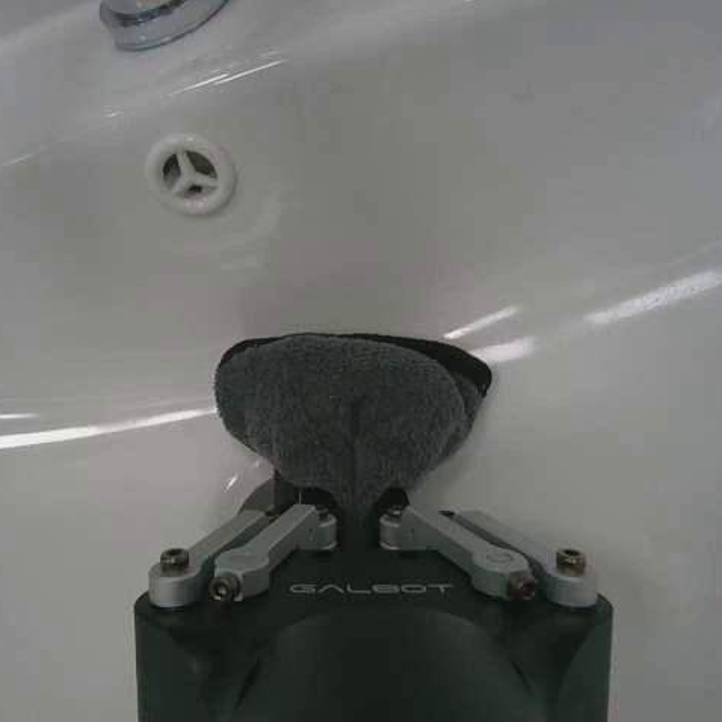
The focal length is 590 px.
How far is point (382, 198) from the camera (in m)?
0.187
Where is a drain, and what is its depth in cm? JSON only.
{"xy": [189, 174], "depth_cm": 19.2}
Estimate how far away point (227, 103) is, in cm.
17.9
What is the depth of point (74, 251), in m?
0.217
